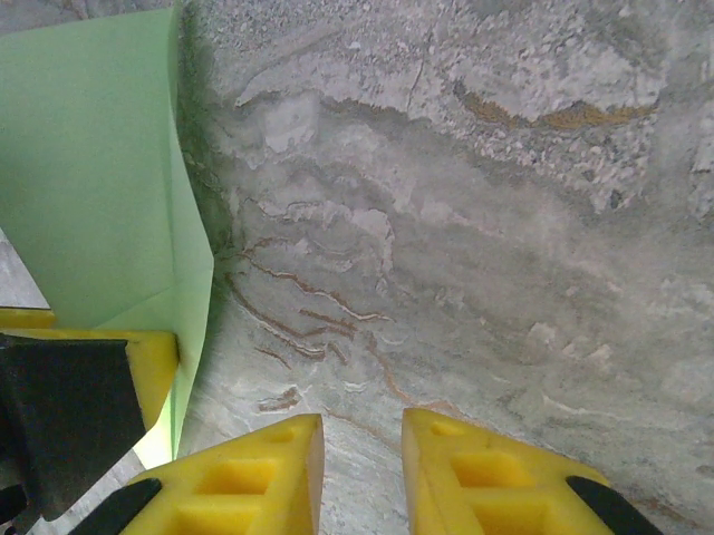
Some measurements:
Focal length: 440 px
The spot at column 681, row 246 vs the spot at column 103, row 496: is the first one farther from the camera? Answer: No.
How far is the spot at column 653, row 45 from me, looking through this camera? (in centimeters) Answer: The spot at column 653, row 45 is at a depth of 7.6 cm.
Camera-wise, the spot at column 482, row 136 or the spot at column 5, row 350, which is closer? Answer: Of the spot at column 482, row 136 and the spot at column 5, row 350, the lower depth value goes to the spot at column 482, row 136.
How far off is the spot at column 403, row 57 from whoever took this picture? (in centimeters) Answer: From the lens, the spot at column 403, row 57 is about 10.7 cm away.
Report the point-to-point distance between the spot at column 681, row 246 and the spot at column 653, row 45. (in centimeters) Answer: Taking depth into account, the spot at column 681, row 246 and the spot at column 653, row 45 are 3.6 cm apart.
